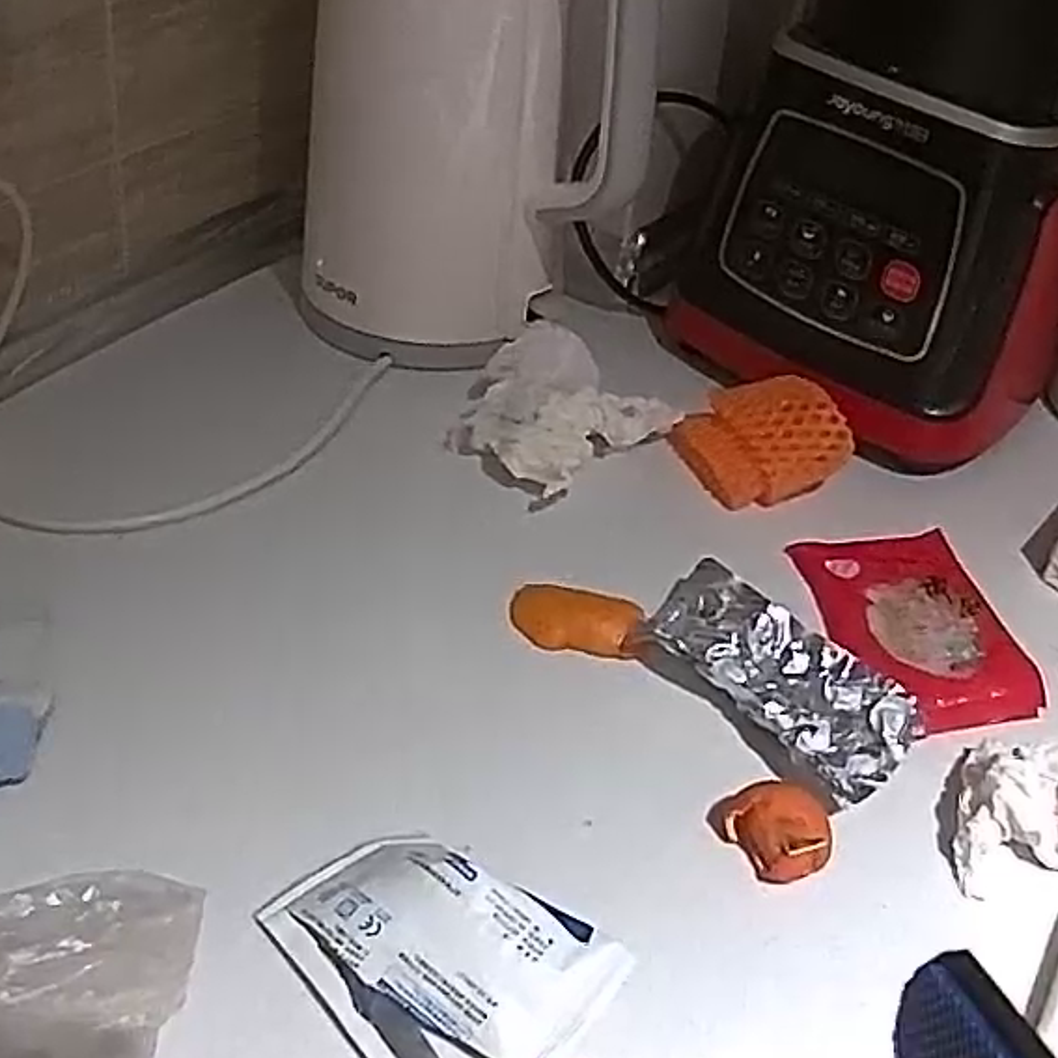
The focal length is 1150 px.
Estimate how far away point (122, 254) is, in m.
0.599
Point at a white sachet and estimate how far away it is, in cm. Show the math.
Pixel: (445, 963)
Opposite edges: (342, 1034), (539, 897)
Apparent size = sqrt((539 - 342)^2 + (1034 - 897)^2) = 240 px
Physical size: about 7.4 cm
Distance from the camera = focal length * physical size / apparent size = 1150 * 7.4 / 240 = 35.5 cm
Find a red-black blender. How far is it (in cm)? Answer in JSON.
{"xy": [939, 58], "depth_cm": 45.8}
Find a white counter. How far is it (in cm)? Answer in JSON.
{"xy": [258, 637], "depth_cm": 44.9}
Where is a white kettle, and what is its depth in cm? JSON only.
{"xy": [454, 124], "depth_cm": 50.0}
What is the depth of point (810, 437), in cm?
51.4
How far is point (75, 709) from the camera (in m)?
0.417
